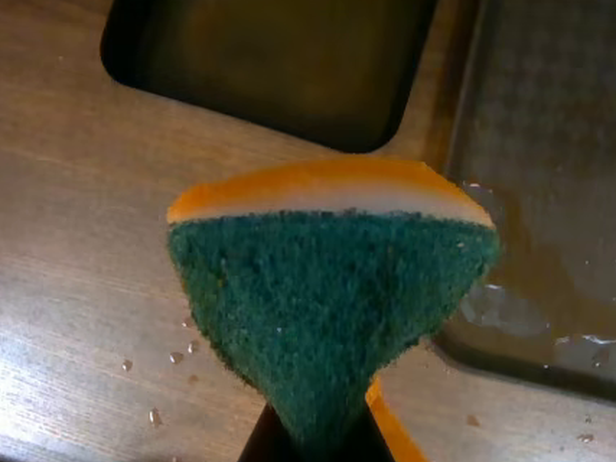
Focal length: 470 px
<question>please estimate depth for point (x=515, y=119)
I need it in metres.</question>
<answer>Estimated at 0.303 m.</answer>
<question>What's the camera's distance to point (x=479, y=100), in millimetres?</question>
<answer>The camera is 305 mm from point (x=479, y=100).</answer>
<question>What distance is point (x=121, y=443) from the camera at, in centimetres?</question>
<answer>32.3 cm from the camera.</answer>
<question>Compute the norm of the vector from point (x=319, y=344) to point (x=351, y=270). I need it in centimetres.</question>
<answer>Just about 1.2 cm.</answer>
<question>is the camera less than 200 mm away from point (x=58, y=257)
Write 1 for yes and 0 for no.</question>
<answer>0</answer>
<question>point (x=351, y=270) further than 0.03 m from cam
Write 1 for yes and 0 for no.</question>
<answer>1</answer>
